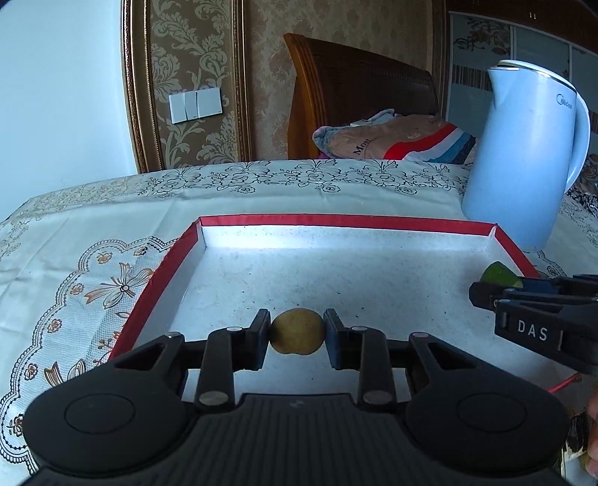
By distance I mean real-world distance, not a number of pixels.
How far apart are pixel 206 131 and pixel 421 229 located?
76.9 centimetres

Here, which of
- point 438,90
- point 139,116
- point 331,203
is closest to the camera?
point 331,203

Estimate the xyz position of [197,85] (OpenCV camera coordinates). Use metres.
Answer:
(-0.300, -0.495, 0.708)

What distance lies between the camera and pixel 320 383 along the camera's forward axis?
0.159m

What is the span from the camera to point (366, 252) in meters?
0.263

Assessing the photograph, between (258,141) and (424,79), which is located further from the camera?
(424,79)

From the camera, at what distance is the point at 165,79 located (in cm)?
62.7

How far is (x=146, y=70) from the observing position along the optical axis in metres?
0.566

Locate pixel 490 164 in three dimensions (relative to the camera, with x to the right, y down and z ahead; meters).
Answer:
(0.243, -0.105, 0.277)

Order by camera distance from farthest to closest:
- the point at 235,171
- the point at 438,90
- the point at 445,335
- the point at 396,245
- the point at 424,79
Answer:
the point at 438,90
the point at 424,79
the point at 235,171
the point at 396,245
the point at 445,335

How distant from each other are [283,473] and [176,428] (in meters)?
0.024

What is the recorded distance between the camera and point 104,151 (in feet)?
2.044

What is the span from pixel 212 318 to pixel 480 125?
3.694 meters

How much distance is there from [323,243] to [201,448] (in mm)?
233

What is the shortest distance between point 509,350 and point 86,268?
16.26 inches

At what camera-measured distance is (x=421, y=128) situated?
1288 mm

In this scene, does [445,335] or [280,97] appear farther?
[280,97]

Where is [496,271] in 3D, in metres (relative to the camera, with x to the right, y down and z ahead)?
(0.153, 0.018, 0.173)

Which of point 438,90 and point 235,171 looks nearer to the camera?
point 235,171

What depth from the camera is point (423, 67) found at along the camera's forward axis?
6.345 feet

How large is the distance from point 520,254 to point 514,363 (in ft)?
0.372

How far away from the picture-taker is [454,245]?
264 millimetres

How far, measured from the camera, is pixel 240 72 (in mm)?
790
